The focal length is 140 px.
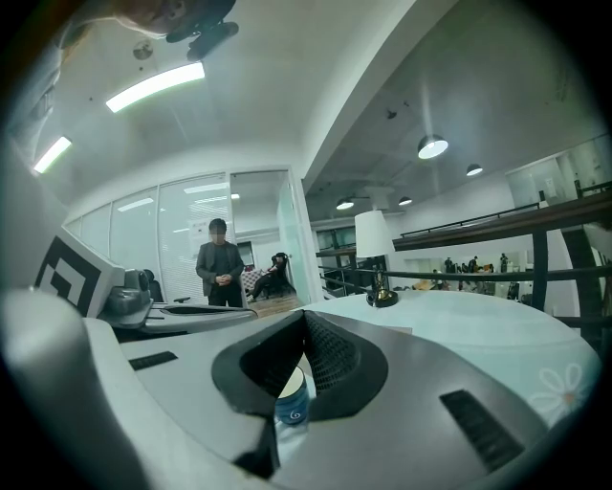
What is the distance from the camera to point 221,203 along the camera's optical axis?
172.8 cm

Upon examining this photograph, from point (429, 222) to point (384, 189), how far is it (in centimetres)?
193.3

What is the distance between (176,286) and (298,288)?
1.90 meters

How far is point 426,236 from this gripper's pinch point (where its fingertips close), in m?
0.83

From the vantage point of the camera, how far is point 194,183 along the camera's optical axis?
1638 millimetres

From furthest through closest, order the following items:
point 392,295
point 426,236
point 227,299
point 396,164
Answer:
point 396,164 > point 227,299 > point 426,236 > point 392,295

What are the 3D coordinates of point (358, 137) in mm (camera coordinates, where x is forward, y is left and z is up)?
(2491, -1074, 2168)

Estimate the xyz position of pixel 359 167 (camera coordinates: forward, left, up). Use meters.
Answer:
(3.644, -1.487, 2.092)

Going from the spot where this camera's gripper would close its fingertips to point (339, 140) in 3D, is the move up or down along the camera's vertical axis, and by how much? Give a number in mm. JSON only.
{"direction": "up", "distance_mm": 1135}

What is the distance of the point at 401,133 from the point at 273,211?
373.4cm

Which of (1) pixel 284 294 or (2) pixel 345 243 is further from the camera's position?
(2) pixel 345 243

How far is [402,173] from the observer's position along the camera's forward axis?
3921mm

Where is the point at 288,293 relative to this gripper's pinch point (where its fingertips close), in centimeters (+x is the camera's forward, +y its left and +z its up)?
(365.9, 46.5, -131.0)

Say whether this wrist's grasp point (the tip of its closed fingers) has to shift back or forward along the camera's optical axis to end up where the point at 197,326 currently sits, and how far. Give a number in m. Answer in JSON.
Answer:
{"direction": "back", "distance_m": 0.025}

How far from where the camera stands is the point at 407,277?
31.10 inches

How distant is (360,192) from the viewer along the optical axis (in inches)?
179.87

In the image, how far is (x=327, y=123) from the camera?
46.61 inches

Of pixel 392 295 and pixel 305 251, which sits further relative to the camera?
pixel 305 251

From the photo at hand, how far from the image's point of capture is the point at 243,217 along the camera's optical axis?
3.80m

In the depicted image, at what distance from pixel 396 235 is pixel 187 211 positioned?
20.199 ft

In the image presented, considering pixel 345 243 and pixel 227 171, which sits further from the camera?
pixel 345 243

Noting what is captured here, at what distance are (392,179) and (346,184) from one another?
64.81 inches

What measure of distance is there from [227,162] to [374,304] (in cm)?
233.4

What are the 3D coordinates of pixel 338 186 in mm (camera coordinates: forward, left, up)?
(4455, -1046, 1841)

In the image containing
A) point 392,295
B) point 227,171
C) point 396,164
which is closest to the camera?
point 392,295

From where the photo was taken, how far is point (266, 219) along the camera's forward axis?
4.04 meters

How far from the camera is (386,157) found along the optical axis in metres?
3.15
